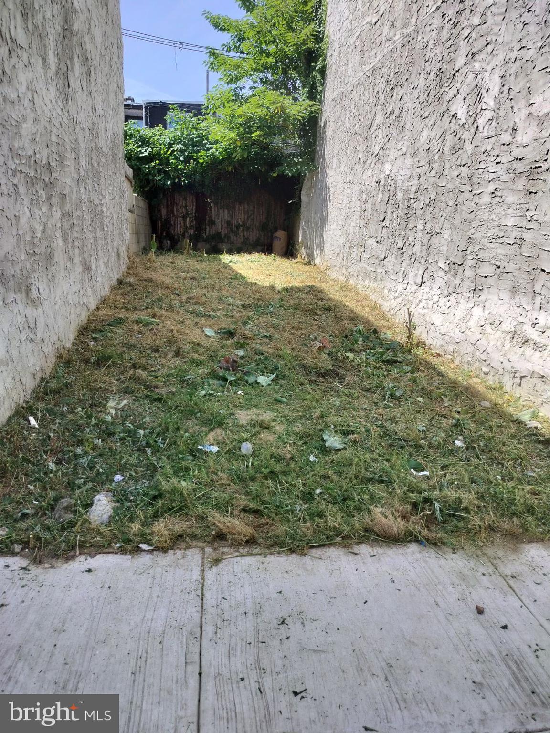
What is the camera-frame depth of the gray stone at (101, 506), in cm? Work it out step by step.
Edges: (108, 492), (94, 525)
Real span parallel to the image plane ~ 16.9 cm
Span in the image = sqrt((108 - 94)**2 + (525 - 492)**2) = 36 px
Focal length ~ 460 px
Depth = focal length * real span / span in the image = 460 * 16.9 / 36 = 215.9 cm
